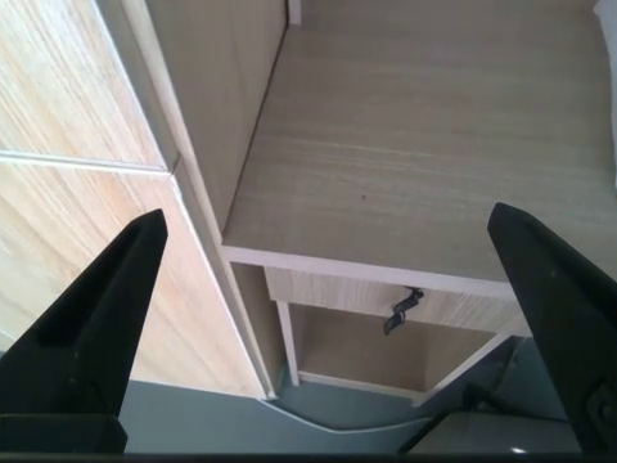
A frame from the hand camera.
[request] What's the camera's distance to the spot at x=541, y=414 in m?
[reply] ~0.960 m
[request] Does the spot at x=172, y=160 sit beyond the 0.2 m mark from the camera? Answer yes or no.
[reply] Yes
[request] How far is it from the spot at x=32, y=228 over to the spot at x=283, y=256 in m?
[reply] ~0.220 m
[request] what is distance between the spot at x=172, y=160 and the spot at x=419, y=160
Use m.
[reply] ~0.251 m
